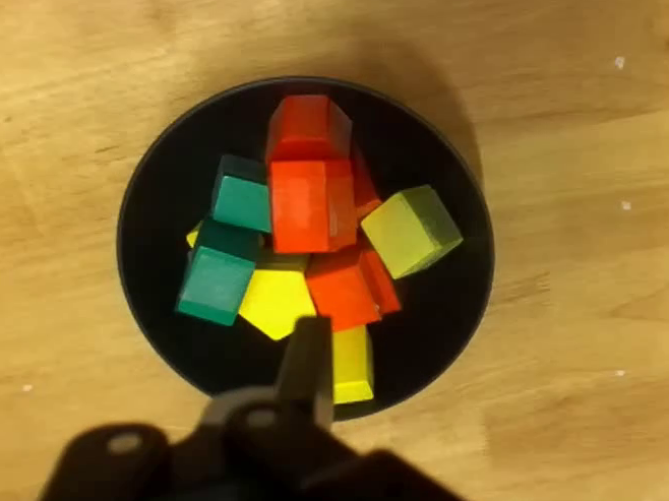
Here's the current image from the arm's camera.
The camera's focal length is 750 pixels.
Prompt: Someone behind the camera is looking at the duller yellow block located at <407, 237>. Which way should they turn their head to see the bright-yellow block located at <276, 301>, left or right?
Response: left

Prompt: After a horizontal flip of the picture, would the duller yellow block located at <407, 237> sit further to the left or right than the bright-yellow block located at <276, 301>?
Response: left

